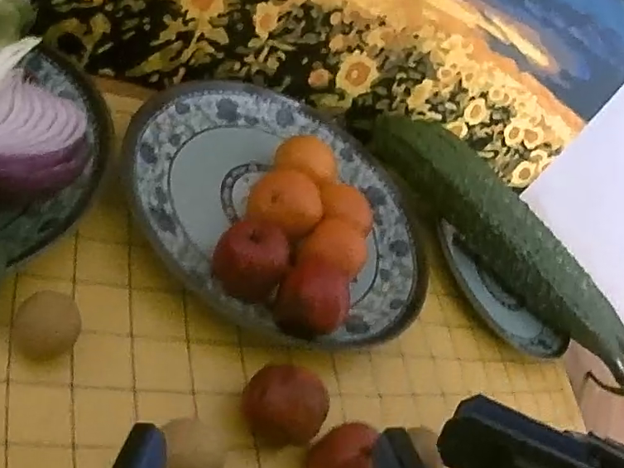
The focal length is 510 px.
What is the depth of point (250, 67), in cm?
28.6
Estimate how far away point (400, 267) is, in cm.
28.1
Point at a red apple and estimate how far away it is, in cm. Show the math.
Location: (253, 255)
Edge pixels: (228, 293), (273, 225)
Span in pixels = √((273 - 228)² + (293 - 225)²) = 82 px
Real span ≈ 3.4 cm
Distance = focal length · real span / span in pixels = 510 · 3.4 / 82 = 21.1 cm
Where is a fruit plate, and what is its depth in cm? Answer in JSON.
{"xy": [198, 143], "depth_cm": 26.2}
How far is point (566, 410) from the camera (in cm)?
32.1
